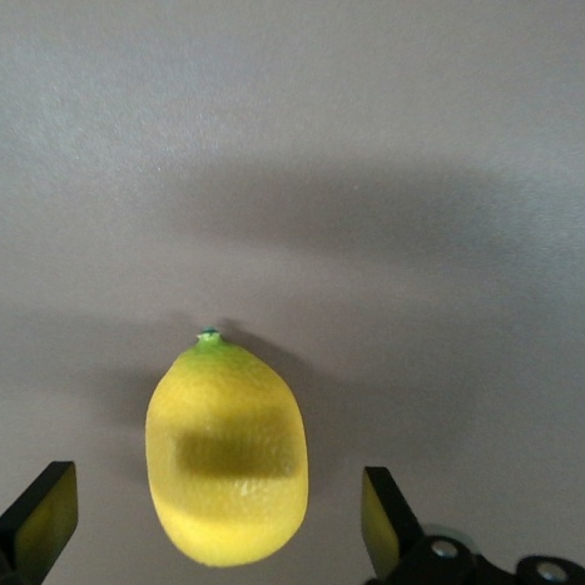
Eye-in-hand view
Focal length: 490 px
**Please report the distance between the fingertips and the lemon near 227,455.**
13 mm.

